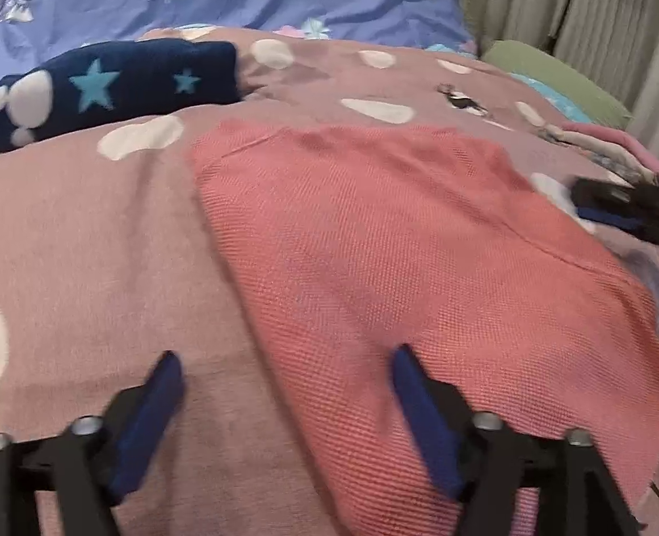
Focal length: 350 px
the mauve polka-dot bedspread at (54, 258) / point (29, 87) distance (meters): 0.26
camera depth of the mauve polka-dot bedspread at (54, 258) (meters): 0.13
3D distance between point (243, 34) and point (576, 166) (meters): 0.53
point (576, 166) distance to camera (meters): 0.29
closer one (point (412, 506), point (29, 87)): point (412, 506)
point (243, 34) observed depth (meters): 0.48
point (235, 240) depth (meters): 0.14
